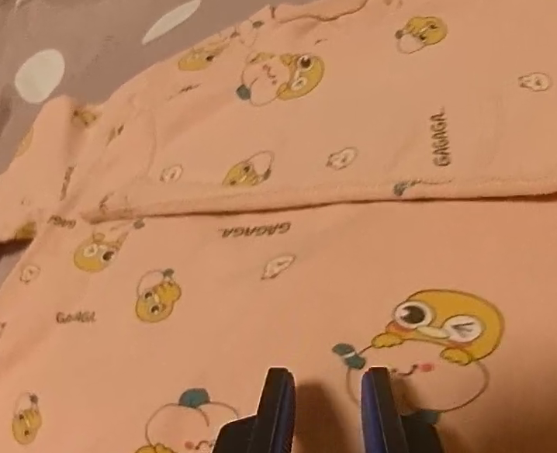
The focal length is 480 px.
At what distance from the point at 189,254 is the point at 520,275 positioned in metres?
0.12

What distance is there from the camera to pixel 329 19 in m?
0.26

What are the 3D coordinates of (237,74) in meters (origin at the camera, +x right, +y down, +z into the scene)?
(-0.025, -0.088, 0.268)

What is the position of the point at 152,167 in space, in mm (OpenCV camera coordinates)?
(-68, -32, 249)

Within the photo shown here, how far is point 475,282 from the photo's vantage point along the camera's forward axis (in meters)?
0.12

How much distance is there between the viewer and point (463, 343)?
113 mm

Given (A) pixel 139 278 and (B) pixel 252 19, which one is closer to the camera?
(A) pixel 139 278

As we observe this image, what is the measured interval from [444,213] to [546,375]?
0.06 metres

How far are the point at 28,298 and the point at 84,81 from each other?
0.28 meters

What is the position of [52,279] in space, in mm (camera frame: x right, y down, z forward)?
(-117, 25, 225)

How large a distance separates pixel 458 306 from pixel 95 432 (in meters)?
0.13

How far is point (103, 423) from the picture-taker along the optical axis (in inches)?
6.03

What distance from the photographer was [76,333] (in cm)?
19.1

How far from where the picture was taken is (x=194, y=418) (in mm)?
137

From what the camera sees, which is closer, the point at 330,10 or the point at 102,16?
the point at 330,10

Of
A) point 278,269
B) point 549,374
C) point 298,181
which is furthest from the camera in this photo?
point 298,181

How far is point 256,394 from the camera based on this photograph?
133 mm

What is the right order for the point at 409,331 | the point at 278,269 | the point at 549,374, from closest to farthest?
the point at 549,374 → the point at 409,331 → the point at 278,269

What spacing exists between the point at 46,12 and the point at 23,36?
40 mm

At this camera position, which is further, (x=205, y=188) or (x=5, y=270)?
(x=5, y=270)

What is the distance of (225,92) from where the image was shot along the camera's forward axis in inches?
10.25

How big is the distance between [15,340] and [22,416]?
46mm

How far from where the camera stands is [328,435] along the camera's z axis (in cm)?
11.5
